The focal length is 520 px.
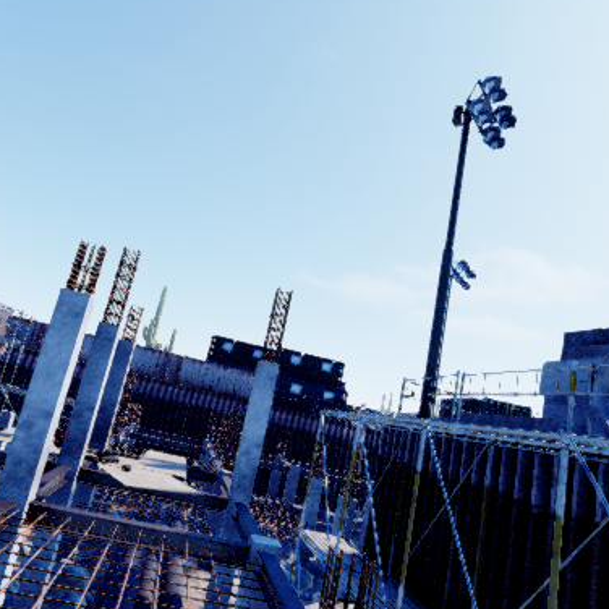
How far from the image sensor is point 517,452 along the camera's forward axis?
35.1 ft

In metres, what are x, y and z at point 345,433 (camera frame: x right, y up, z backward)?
(3.03, -10.07, -41.40)

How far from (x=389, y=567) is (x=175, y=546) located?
6.51m

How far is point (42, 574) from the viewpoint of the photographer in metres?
13.7

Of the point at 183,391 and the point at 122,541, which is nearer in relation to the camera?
the point at 122,541

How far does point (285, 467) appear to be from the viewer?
3060 cm

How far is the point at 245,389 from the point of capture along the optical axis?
42.5 meters

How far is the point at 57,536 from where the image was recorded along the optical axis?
45.6 ft

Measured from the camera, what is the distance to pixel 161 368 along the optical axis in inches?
1623

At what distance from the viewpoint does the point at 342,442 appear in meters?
41.2

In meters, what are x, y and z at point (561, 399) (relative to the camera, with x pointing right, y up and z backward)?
(6.95, -2.58, -14.92)

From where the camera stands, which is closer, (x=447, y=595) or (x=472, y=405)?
(x=447, y=595)

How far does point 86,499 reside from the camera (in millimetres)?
18656

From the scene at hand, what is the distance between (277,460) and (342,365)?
558 inches

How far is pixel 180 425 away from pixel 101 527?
29584 mm

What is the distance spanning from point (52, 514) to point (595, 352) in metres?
13.7

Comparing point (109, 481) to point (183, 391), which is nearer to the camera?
point (109, 481)

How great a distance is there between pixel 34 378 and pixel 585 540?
9.90 m

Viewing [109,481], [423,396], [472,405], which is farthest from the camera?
[472,405]

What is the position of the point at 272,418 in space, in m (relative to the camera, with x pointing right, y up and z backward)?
(-2.64, -8.81, -40.34)

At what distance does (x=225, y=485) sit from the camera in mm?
17855

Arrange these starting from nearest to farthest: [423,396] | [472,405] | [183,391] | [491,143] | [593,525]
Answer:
[593,525] < [423,396] < [491,143] < [472,405] < [183,391]

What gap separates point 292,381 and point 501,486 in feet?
110
